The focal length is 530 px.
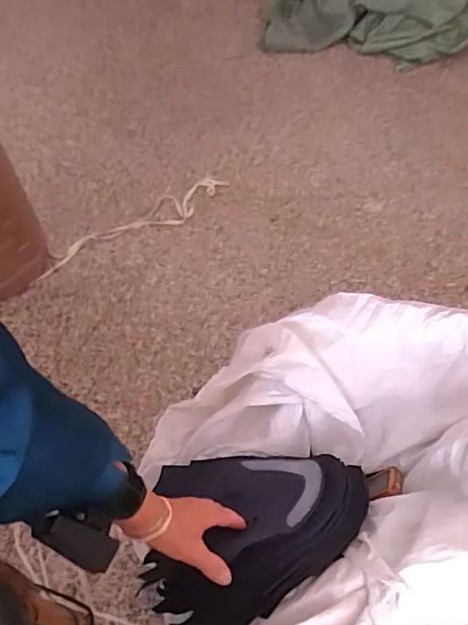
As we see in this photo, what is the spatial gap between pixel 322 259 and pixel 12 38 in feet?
3.36

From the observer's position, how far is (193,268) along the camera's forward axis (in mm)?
1037

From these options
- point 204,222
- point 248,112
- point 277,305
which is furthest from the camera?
point 248,112

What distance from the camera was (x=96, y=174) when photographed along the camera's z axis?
1.20m

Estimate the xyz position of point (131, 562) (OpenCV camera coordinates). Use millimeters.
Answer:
(-147, 358, 717)

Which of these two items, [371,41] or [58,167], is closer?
[58,167]

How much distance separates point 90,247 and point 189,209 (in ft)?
0.68

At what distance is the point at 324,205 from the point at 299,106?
0.23 meters

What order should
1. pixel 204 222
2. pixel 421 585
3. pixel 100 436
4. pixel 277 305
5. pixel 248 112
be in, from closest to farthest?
pixel 100 436, pixel 421 585, pixel 277 305, pixel 204 222, pixel 248 112

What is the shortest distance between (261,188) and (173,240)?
214 mm

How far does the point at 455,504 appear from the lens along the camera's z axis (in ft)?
1.81

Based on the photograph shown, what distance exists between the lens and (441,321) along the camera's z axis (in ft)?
2.26

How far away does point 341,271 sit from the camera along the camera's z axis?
40.44 inches

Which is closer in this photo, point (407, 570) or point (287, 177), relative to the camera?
point (407, 570)

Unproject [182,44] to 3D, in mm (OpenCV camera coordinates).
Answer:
(-123, -655, 1471)

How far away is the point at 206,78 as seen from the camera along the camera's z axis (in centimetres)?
137.6

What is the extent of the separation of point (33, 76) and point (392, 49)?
33.47 inches

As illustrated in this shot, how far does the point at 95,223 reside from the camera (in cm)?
112.0

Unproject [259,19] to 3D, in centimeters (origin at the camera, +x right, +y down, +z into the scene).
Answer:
(6.8, -70.3, 144.3)

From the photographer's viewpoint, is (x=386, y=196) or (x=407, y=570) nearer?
(x=407, y=570)

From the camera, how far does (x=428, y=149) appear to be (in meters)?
1.21

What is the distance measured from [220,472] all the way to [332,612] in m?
0.23

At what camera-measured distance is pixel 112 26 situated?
138.6cm
